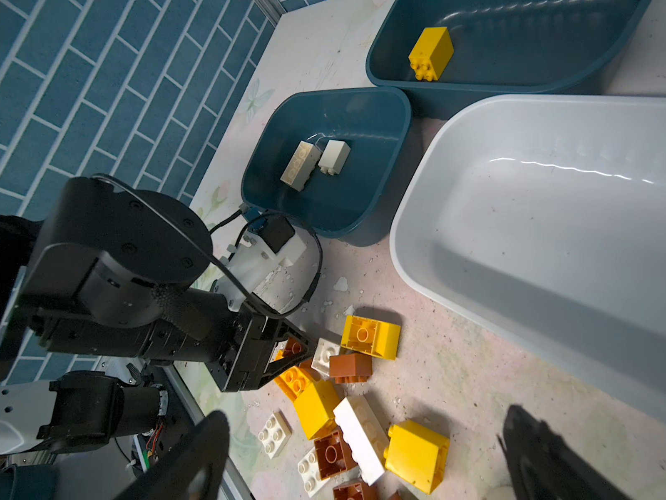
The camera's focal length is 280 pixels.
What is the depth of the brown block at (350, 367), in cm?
28.0
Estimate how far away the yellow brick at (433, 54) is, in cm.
32.4
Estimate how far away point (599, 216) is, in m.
0.222
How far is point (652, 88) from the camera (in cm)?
23.1
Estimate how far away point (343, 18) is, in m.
0.510
